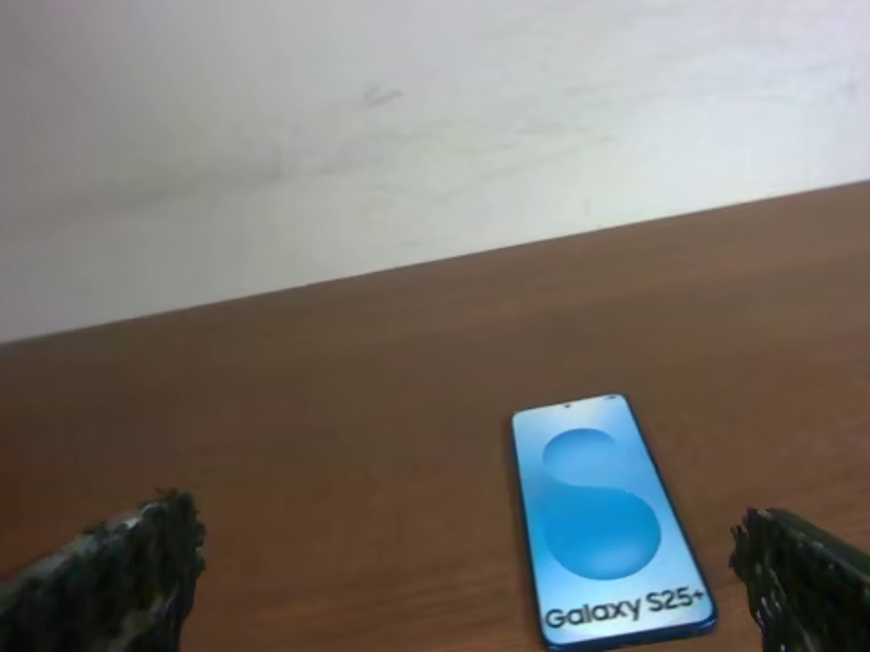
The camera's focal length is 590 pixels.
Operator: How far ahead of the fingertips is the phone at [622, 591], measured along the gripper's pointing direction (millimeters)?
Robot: roughly 110 millimeters
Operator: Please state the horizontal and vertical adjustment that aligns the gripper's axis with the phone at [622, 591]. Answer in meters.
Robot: right 0.063 meters, down 0.146 meters
